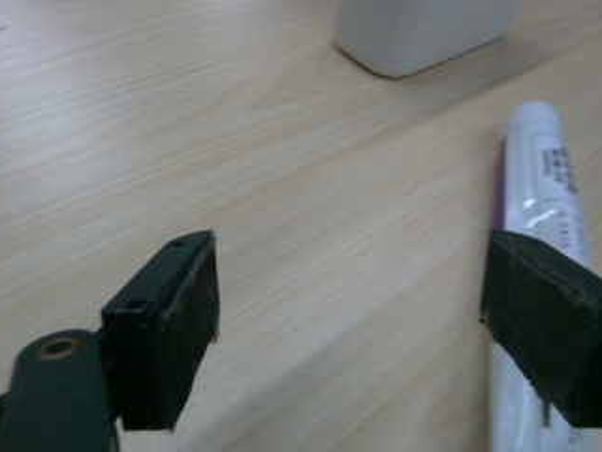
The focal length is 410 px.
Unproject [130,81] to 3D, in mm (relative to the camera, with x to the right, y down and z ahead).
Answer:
(-96, -82, 234)

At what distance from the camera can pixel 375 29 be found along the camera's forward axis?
0.797 ft

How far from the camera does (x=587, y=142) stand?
237 mm

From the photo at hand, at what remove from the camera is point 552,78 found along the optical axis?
281 mm

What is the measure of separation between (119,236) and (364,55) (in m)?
0.18

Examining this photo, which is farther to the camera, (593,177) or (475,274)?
(593,177)

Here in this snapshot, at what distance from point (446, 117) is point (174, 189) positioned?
0.16 metres

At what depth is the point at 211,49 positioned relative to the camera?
26.3 cm

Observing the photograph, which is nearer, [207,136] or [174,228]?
[174,228]

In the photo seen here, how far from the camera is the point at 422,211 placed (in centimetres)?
18.9

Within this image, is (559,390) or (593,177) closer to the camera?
(559,390)

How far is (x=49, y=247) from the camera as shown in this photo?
0.16 meters

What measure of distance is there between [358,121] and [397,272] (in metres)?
0.10

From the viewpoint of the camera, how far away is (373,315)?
152 mm

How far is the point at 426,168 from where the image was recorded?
20.9 cm

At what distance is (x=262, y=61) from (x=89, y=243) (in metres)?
0.16

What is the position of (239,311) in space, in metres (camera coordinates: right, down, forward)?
(-0.022, 0.031, 0.148)
